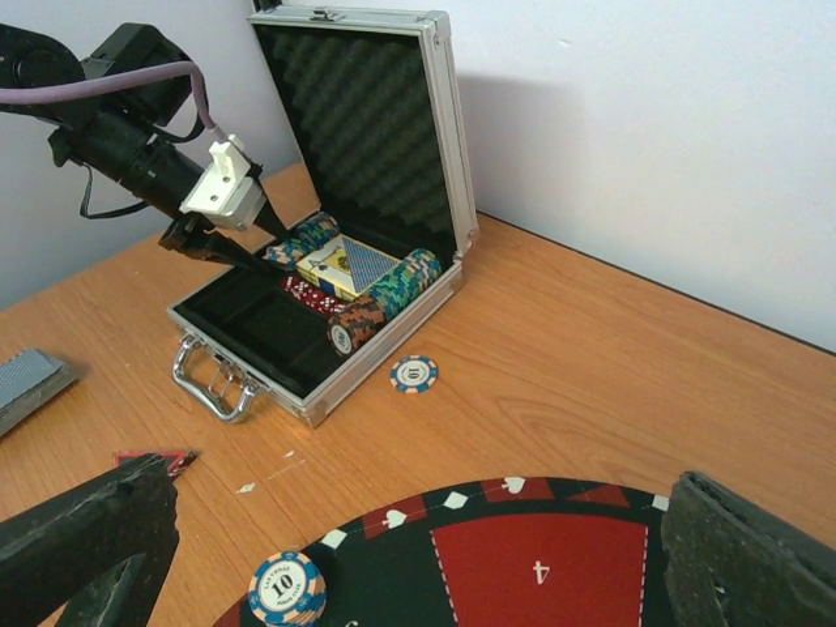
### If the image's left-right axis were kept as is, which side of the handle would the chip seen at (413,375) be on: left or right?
Right

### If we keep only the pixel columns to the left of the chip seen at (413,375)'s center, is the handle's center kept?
Yes

